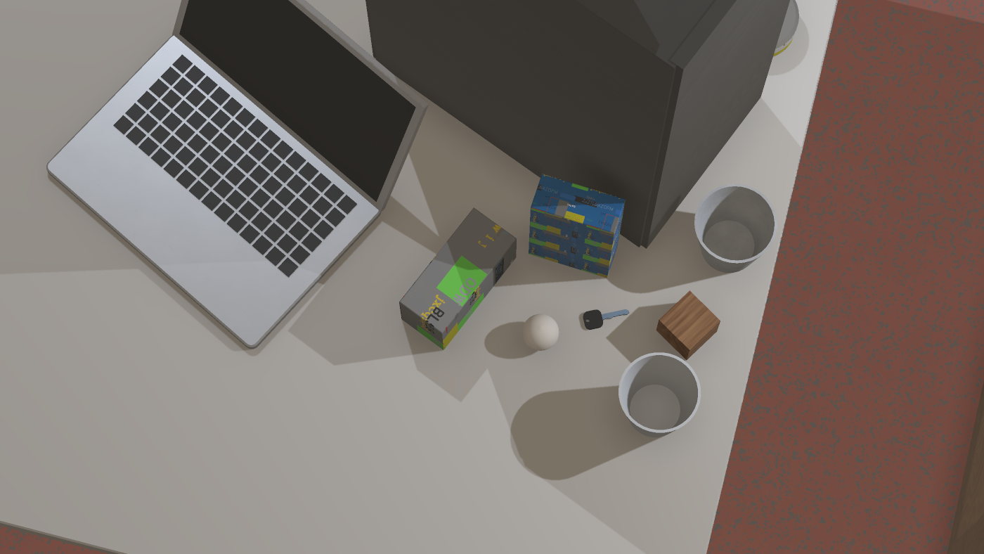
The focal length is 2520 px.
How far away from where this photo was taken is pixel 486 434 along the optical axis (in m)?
2.70

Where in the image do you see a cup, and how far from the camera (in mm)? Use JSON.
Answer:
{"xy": [659, 394], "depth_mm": 2708}

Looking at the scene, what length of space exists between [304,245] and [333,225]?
1.51 inches

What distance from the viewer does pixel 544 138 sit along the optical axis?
2640 millimetres

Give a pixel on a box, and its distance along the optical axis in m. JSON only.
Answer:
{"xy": [575, 225], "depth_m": 2.595}

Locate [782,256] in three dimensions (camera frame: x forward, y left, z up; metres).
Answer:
(3.393, -0.392, 0.027)

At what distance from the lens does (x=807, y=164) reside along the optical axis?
3.43m

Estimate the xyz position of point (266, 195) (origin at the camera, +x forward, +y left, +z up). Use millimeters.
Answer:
(2759, 247, 90)

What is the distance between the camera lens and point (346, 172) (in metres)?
2.75

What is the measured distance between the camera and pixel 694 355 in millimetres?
2723

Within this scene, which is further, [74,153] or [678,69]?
[74,153]

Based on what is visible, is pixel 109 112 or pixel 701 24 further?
pixel 109 112

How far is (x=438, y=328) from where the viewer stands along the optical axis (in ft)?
8.71

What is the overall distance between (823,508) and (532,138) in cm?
87.1

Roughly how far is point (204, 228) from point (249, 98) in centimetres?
15.6

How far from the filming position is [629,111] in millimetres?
2386

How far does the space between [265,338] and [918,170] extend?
3.616 feet

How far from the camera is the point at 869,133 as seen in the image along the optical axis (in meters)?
3.44

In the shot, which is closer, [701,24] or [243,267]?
[701,24]
